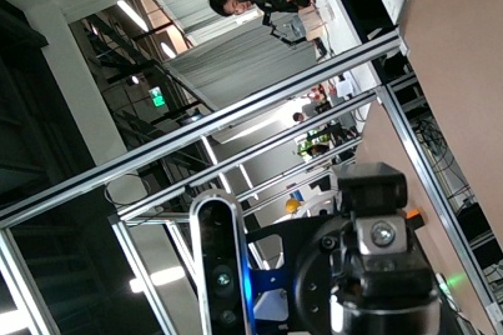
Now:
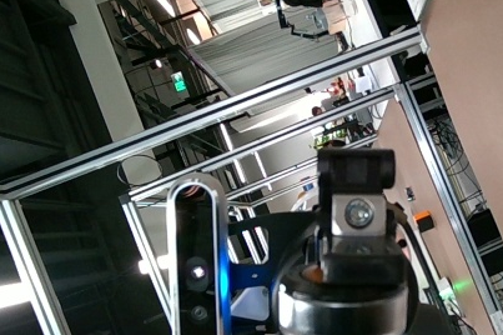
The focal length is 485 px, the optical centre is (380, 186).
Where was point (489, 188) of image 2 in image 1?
[477, 183]
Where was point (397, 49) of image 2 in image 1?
[377, 53]
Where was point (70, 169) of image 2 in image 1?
[59, 194]
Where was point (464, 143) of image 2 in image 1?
[449, 140]
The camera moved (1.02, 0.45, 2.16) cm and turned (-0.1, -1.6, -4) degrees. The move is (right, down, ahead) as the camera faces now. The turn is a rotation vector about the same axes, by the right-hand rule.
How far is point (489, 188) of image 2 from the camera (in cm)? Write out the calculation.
In image 1: (477, 183)
Lens distortion: small
Corrected for the turn = (477, 183) rotated by (0.1, 1.6, 4) degrees = (491, 189)
Shift in x = 491 - 489 = 2 px, too small to triangulate
Depth: about 125.0 cm
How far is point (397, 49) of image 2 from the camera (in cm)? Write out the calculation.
In image 1: (377, 53)
Lens distortion: small
Corrected for the turn = (377, 53) rotated by (0.1, 1.6, 4) degrees = (400, 53)
Shift in y = 53 - 49 = 4 px, too small to triangulate
Depth: about 132.0 cm
